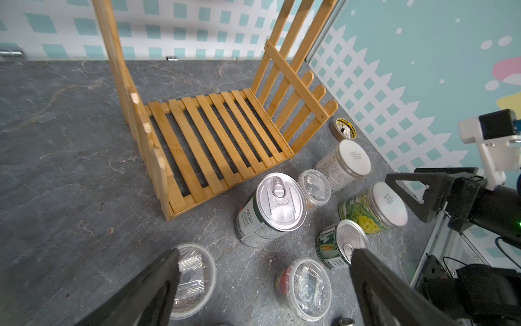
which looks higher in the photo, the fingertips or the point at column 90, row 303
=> the fingertips
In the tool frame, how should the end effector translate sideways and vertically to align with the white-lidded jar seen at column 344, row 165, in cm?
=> right by 16.5 cm, then down by 9.2 cm
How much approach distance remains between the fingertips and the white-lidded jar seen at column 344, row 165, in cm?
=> 26.0 cm
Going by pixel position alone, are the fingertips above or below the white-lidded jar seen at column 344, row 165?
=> below
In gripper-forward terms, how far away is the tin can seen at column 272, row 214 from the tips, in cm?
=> 11.1 cm
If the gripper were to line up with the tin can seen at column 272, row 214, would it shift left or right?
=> right
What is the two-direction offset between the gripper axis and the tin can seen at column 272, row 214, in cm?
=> right by 1.1 cm, then down by 7.4 cm
